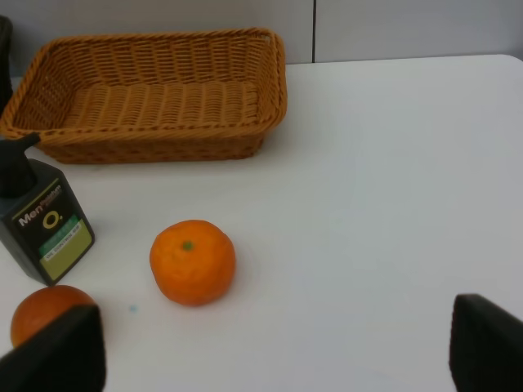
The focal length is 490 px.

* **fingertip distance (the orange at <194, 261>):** 28 centimetres.
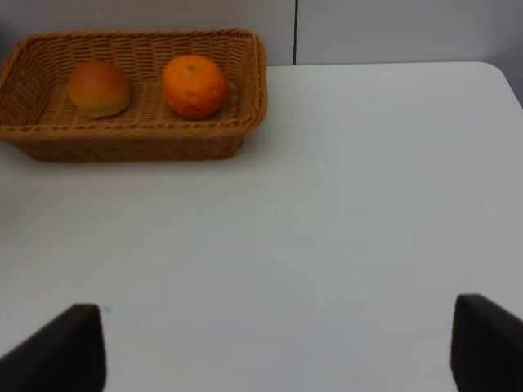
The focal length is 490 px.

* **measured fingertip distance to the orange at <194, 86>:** 45 centimetres.
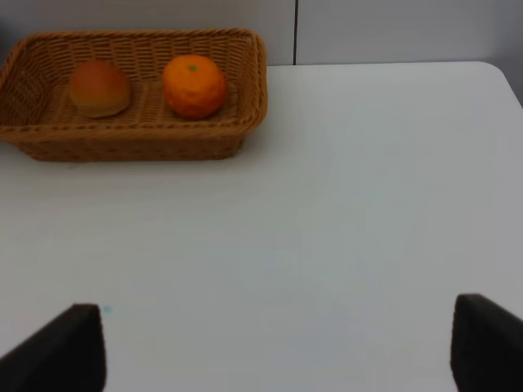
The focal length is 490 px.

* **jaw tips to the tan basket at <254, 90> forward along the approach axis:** 43 centimetres.
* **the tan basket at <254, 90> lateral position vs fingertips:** 1 centimetre left.
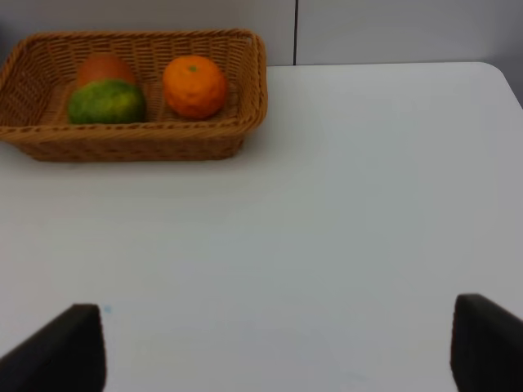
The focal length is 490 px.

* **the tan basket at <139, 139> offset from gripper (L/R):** 12 centimetres left.
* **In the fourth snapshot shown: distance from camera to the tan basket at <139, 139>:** 48 centimetres.
